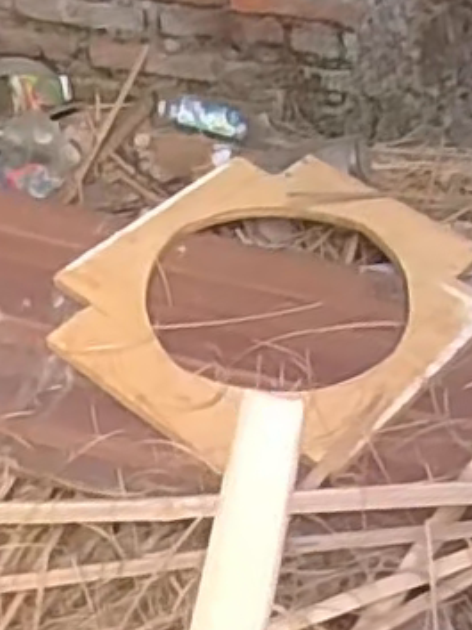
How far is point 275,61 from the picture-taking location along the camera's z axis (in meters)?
1.562

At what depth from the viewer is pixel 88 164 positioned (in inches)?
60.16

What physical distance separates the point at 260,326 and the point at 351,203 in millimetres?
230

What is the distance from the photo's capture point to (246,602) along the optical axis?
0.305 metres

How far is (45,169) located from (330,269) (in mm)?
468

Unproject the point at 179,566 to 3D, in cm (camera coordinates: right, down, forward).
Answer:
(-5.6, 25.0, 101.1)

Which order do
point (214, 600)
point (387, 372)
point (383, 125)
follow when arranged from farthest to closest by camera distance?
point (383, 125), point (387, 372), point (214, 600)

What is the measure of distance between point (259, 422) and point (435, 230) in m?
1.032

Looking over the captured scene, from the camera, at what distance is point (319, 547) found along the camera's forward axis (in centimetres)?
101.5

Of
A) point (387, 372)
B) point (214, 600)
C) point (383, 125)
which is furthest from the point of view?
point (383, 125)

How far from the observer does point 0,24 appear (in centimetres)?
163.9

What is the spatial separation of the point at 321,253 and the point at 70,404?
1.429ft

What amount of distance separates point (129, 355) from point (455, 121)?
68.2 cm

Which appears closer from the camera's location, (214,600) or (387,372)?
(214,600)

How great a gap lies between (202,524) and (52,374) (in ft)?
0.926

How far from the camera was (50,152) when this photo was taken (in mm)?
1527

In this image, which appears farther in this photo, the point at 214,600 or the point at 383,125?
the point at 383,125

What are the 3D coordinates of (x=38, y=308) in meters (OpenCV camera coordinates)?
(-0.243, -0.008, 1.267)

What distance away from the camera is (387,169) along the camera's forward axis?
1.526m

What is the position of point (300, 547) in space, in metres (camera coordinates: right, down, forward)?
(0.064, 0.233, 1.019)

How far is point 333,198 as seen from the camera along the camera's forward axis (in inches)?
52.66

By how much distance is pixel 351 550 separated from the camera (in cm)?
101.8
